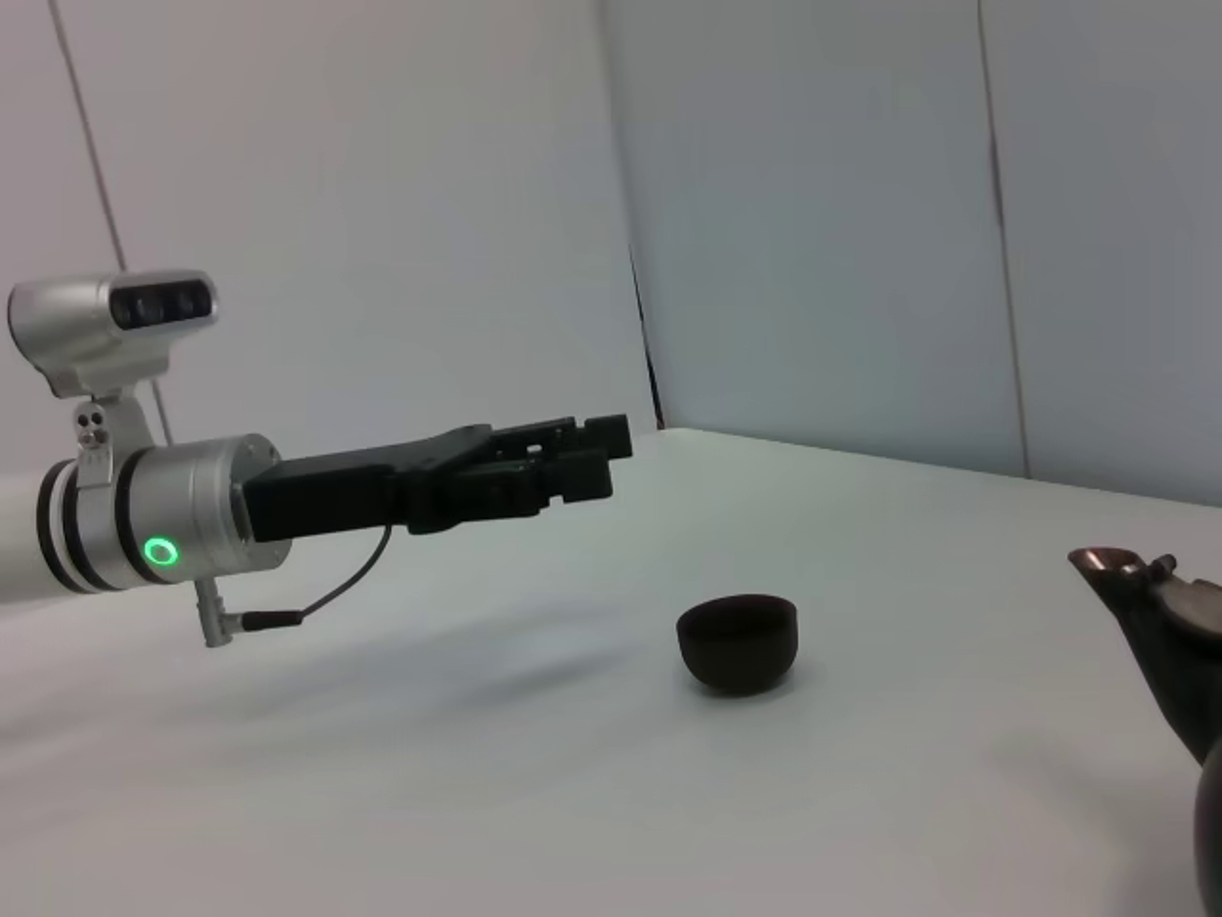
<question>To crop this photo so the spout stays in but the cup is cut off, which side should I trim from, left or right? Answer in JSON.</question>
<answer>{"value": "left"}</answer>
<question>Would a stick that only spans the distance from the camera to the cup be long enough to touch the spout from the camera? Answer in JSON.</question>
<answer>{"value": "yes"}</answer>
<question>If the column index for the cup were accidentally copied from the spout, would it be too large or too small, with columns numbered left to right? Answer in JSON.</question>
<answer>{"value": "too large"}</answer>
